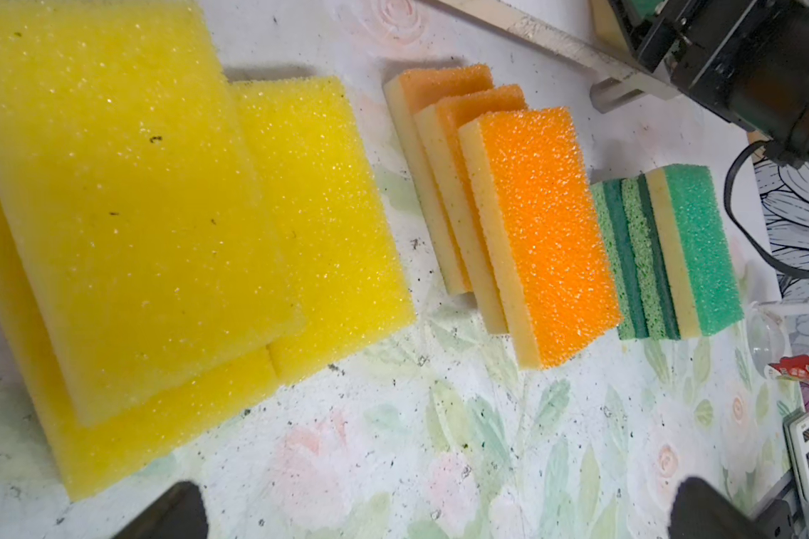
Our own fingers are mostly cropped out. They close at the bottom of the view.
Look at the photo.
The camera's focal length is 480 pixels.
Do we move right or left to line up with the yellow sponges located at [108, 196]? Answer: left
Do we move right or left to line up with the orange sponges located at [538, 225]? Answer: right
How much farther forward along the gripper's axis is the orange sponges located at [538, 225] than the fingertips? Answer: 14.8cm
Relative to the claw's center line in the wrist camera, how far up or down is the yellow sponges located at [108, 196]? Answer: up: 3.5cm
